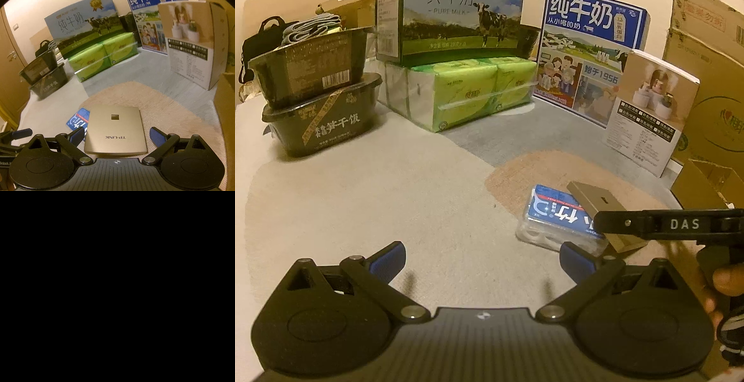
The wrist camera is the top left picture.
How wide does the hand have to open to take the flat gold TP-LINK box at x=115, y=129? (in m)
roughly 0.086 meters
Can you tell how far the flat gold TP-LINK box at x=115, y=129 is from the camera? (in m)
roughly 0.160 meters
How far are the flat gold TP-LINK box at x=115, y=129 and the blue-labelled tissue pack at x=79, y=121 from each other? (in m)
roughly 0.070 meters
